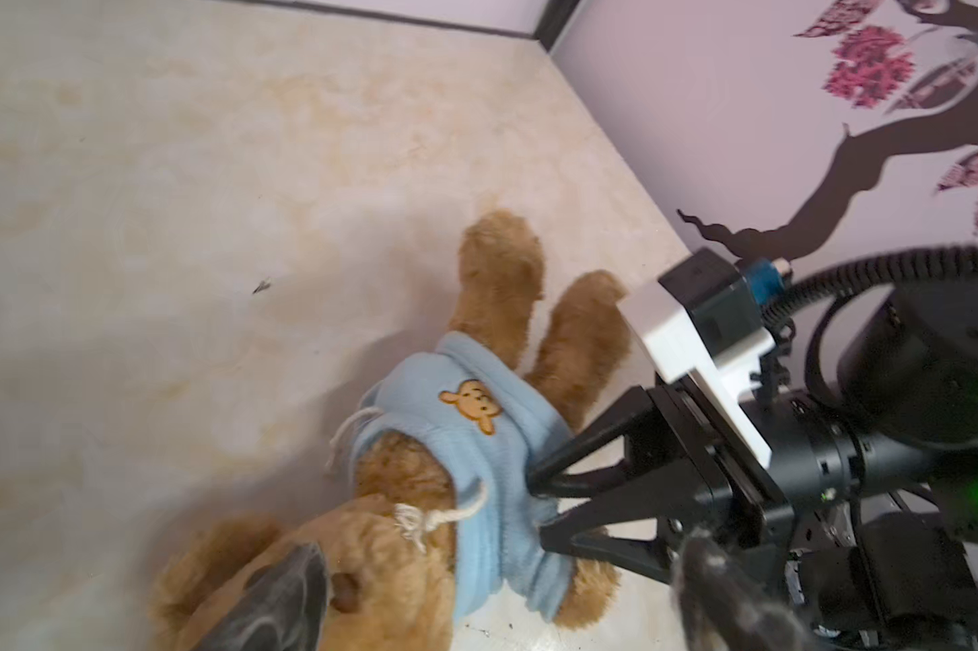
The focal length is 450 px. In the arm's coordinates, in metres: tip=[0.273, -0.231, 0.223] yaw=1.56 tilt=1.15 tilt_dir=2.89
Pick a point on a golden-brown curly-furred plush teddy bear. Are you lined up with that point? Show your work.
Golden-brown curly-furred plush teddy bear: at (386, 635)
Going straight down, the gripper lands at: (355, 614)
Gap right in the picture ≈ 0.014 m
Gap up in the picture ≈ -0.006 m
Picture right, in the arm's axes = (cos(yaw), sin(yaw)) = (cos(1.56), sin(1.56)) = (0.011, 1.000)
Picture up, in the arm's axes = (-sin(yaw), cos(yaw)) = (-1.000, 0.011)
Move = gap right × picture right + gap up × picture up = 0.014 × (0.011, 1.000) + (-0.006) × (-1.000, 0.011) = (0.006, 0.014) m
Goal = tip + move = (0.273, -0.231) + (0.006, 0.014) = (0.279, -0.217) m
Length of the move = √(0.006² + 0.014²) = 0.015 m
Lined up (within 0.02 m)? 0.015 < 0.02, so yes
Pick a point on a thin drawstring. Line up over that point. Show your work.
Thin drawstring: at (417, 523)
Going straight down, the gripper lands at: (355, 614)
Gap right in the picture ≈ 0.023 m
Gap up in the picture ≈ 0.034 m
Picture right, in the arm's axes = (cos(yaw), sin(yaw)) = (cos(1.56), sin(1.56)) = (0.011, 1.000)
Picture up, in the arm's axes = (-sin(yaw), cos(yaw)) = (-1.000, 0.011)
Move = gap right × picture right + gap up × picture up = 0.023 × (0.011, 1.000) + 0.034 × (-1.000, 0.011) = (-0.034, 0.023) m
Goal = tip + move = (0.273, -0.231) + (-0.034, 0.023) = (0.239, -0.208) m
Length of the move = √((-0.034)² + 0.023²) = 0.041 m
Lined up to begin with (within 0.02 m)? 0.041 ≥ 0.02, so no
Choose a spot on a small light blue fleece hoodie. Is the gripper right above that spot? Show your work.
Small light blue fleece hoodie: at (453, 397)
Going straight down, the gripper lands at: (355, 614)
Gap right in the picture ≈ 0.042 m
Gap up in the picture ≈ 0.102 m
Picture right, in the arm's axes = (cos(yaw), sin(yaw)) = (cos(1.56), sin(1.56)) = (0.011, 1.000)
Picture up, in the arm's axes = (-sin(yaw), cos(yaw)) = (-1.000, 0.011)
Move = gap right × picture right + gap up × picture up = 0.042 × (0.011, 1.000) + 0.102 × (-1.000, 0.011) = (-0.102, 0.043) m
Goal = tip + move = (0.273, -0.231) + (-0.102, 0.043) = (0.171, -0.188) m
Length of the move = √((-0.102)² + 0.043²) = 0.111 m
Lined up (within 0.02 m)? 0.111 ≥ 0.02, so no
